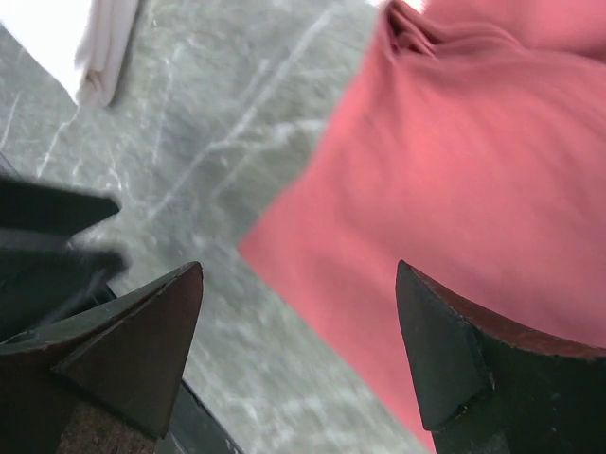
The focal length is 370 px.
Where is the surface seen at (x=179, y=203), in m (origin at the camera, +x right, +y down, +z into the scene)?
(-0.108, -0.018, 0.307)

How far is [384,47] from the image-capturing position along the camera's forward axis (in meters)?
0.171

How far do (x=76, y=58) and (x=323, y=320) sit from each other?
26.9 centimetres

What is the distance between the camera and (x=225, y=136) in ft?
0.872

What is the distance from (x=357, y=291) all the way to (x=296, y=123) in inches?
4.31

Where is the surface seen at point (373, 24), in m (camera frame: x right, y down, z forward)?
(0.034, -0.107, 0.196)

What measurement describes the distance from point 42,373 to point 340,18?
0.209 metres

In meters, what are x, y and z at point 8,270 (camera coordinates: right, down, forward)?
(-0.122, 0.018, 0.148)

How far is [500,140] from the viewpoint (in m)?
0.162

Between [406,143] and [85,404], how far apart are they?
0.528 ft

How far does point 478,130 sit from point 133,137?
28.1cm

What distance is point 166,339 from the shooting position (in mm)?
112

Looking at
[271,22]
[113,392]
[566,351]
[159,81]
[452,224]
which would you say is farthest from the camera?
[159,81]

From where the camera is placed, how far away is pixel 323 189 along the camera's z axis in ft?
0.686

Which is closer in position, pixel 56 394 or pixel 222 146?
pixel 56 394

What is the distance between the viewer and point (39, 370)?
61mm

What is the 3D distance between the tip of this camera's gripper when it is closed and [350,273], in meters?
0.066

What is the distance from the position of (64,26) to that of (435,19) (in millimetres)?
275

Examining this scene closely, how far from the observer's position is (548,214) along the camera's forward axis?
0.520 feet

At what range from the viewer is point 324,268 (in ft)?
0.708

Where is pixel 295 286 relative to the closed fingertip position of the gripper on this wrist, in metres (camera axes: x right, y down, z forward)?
(-0.003, 0.019, 0.078)

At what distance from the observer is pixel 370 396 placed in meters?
0.247

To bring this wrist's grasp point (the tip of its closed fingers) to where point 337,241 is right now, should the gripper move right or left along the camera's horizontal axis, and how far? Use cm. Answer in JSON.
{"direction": "right", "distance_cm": 2.1}

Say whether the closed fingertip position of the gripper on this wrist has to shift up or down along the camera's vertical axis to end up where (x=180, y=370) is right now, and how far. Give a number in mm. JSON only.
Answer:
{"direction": "down", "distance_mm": 30}

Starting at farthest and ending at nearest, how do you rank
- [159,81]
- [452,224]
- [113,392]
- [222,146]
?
[159,81]
[222,146]
[452,224]
[113,392]

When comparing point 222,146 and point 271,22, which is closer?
point 271,22

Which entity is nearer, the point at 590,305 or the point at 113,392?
the point at 113,392
